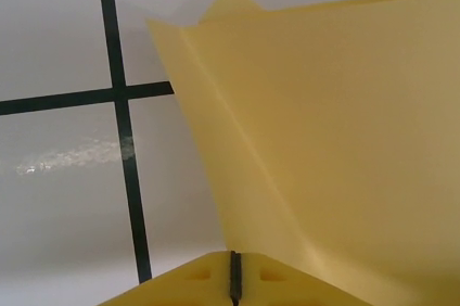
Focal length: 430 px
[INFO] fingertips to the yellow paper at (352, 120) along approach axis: 5 centimeters
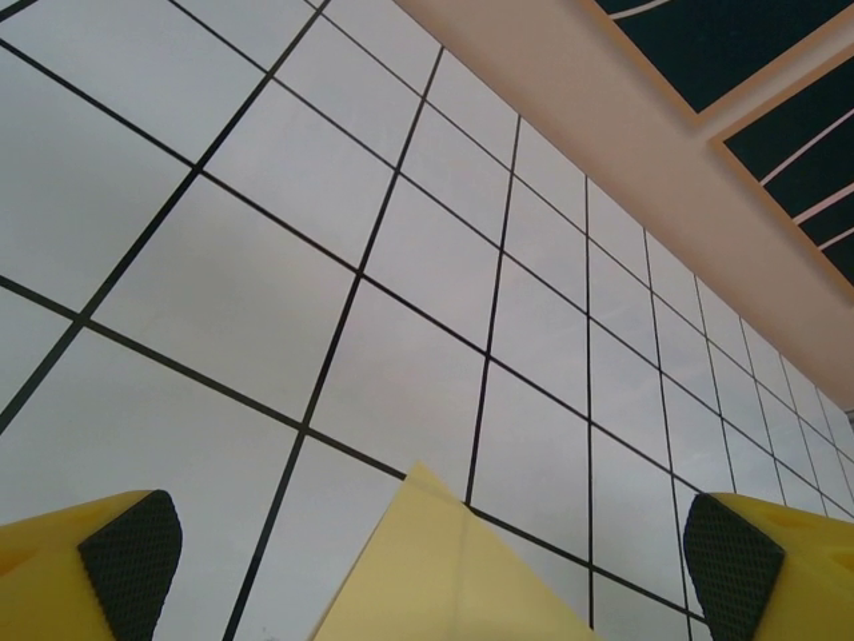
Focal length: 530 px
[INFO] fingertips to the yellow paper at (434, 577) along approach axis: 10 centimeters
